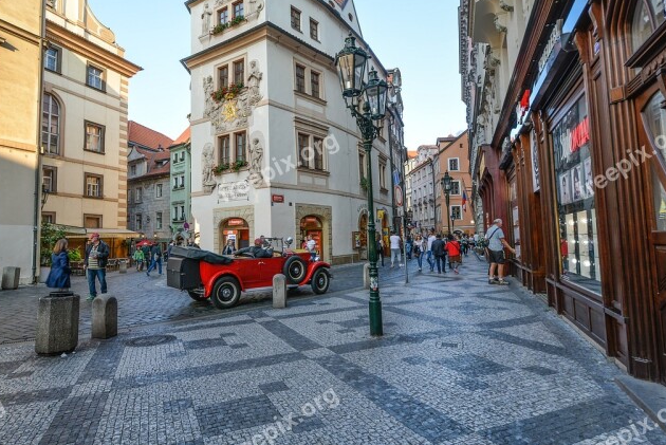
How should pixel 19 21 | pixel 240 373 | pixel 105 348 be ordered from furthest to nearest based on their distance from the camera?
pixel 19 21, pixel 105 348, pixel 240 373

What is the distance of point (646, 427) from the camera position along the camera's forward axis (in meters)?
3.70

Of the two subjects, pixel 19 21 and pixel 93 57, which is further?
pixel 93 57

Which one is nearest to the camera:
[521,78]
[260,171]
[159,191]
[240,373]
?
[240,373]

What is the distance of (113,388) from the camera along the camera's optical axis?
4.66 m

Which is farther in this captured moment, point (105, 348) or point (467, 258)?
point (467, 258)

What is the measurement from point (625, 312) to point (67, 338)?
705cm

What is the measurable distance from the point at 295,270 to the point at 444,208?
202 feet

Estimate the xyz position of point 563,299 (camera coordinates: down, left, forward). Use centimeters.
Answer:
(134, -404, 794)

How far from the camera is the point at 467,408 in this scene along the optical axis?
4116mm

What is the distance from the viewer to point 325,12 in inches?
1019

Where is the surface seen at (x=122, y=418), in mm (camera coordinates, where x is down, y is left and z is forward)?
(1767, 1919, 3881)

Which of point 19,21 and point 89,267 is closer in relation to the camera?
point 89,267

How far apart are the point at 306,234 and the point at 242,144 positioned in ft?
19.1

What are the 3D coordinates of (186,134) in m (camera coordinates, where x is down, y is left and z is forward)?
(-10.28, 17.15, 48.76)

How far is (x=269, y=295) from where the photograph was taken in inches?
505

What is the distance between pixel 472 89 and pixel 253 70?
19150 millimetres

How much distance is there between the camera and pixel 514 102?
35.1 ft

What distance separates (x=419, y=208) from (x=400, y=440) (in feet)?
254

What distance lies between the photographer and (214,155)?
2258 centimetres

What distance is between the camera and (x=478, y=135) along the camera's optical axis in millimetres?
29581

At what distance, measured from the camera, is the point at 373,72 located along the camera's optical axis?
7668 millimetres

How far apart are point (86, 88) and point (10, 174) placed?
14116 mm
